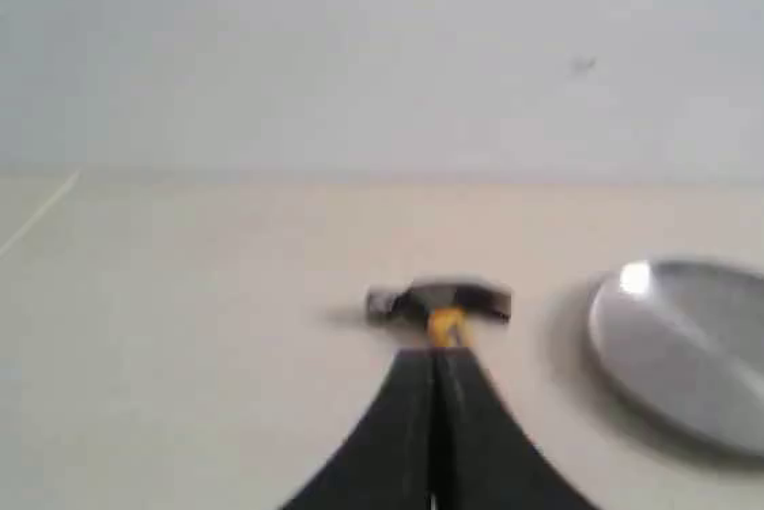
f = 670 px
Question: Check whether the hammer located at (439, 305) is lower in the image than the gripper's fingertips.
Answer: no

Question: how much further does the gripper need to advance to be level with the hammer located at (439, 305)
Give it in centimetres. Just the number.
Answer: 33.8

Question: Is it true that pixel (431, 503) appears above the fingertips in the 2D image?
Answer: no

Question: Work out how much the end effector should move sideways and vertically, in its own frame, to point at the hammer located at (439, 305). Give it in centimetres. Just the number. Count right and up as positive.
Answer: [+0.3, -16.1]

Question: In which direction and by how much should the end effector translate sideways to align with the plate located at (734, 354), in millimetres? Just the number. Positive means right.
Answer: +214

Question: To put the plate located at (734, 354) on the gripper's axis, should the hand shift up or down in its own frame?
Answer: down

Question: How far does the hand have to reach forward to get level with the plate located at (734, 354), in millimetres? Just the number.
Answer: 317

